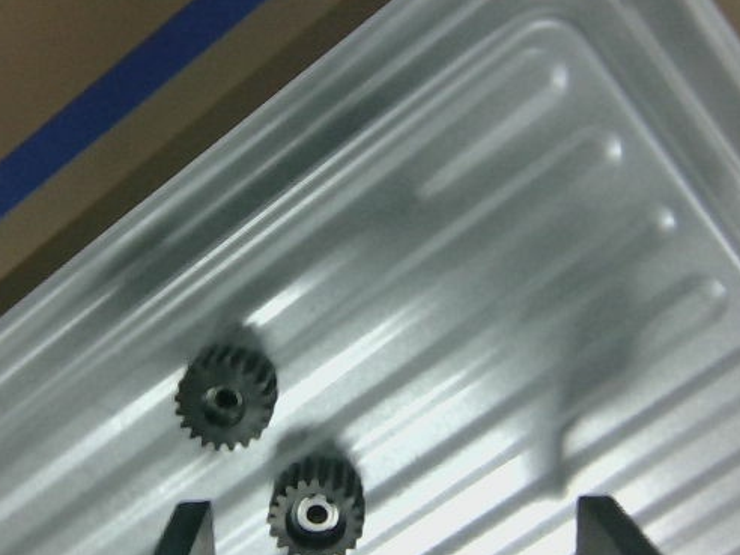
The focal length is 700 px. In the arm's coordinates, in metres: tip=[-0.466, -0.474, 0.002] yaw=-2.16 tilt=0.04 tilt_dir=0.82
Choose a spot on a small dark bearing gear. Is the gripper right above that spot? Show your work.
Small dark bearing gear: pixel (315, 519)
Going straight down, the gripper lands at: (390, 514)
Error right in the image ≈ -0.017 m
Error up in the image ≈ 0.003 m
Image right, in the arm's axes = (cos(yaw), sin(yaw)) = (cos(-2.16), sin(-2.16)) = (-0.556, -0.831)
Image up, in the arm's axes = (-sin(yaw), cos(yaw)) = (0.831, -0.556)
Move = error right × image right + error up × image up = -0.017 × (-0.556, -0.831) + 0.003 × (0.831, -0.556) = (0.012, 0.012) m
Target = tip + move = (-0.466, -0.474) + (0.012, 0.012) = (-0.454, -0.462) m
Distance to move = √(0.012² + 0.012²) = 0.017 m
Lined up (within 0.02 m)? 0.017 < 0.02, so yes
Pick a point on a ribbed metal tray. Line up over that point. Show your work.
Ribbed metal tray: pixel (512, 241)
Going straight down, the gripper lands at: (390, 514)
Error right in the image ≈ 0.028 m
Error up in the image ≈ 0.064 m
Image right, in the arm's axes = (cos(yaw), sin(yaw)) = (cos(-2.16), sin(-2.16)) = (-0.556, -0.831)
Image up, in the arm's axes = (-sin(yaw), cos(yaw)) = (0.831, -0.556)
Move = error right × image right + error up × image up = 0.028 × (-0.556, -0.831) + 0.064 × (0.831, -0.556) = (0.038, -0.059) m
Target = tip + move = (-0.466, -0.474) + (0.038, -0.059) = (-0.428, -0.533) m
Distance to move = √(0.038² + (-0.059)²) = 0.070 m
Already lined up (within 0.02 m)? 0.070 ≥ 0.02, so no
